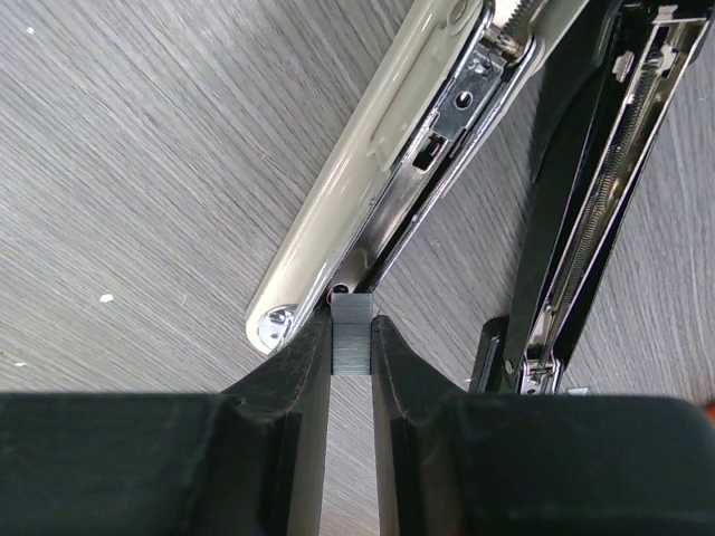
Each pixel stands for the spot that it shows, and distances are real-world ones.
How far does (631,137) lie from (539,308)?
2.75 inches

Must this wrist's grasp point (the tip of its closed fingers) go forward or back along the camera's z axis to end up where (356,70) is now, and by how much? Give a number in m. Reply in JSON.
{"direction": "back", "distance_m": 0.022}

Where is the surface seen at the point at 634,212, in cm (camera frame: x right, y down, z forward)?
(10.7, -2.1, 16.9)

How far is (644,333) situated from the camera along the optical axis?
0.712 feet

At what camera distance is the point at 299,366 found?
0.307 feet

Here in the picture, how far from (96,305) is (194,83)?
103 millimetres

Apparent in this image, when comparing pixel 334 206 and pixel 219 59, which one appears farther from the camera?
pixel 334 206

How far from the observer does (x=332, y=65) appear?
126 mm

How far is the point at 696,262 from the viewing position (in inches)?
7.44

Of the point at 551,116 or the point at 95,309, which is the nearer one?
the point at 551,116

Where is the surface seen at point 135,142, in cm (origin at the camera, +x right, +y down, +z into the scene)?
(-7.0, -3.9, 13.5)

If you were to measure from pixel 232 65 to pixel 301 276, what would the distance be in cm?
7.6

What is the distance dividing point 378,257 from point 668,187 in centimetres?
11.4

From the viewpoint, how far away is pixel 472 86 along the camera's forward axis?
0.117 m

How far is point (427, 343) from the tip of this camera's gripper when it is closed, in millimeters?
70

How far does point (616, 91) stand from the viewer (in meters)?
0.113

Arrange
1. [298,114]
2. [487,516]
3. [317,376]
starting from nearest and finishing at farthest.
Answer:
[487,516] → [317,376] → [298,114]

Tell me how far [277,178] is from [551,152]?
9.0 cm

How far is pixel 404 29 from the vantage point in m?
0.121

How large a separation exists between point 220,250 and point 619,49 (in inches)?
5.41

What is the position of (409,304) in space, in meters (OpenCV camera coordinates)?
(0.022, 0.016, 0.190)

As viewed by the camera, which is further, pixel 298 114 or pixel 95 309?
pixel 95 309

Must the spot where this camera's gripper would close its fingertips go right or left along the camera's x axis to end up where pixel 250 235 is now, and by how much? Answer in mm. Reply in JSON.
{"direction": "left", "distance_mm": 37}

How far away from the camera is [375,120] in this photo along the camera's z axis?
135mm

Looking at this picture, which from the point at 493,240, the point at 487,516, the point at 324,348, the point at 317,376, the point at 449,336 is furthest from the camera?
the point at 449,336

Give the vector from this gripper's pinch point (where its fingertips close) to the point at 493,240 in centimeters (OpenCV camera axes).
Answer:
(5.5, -2.9, 2.2)

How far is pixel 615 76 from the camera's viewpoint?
11.0 centimetres
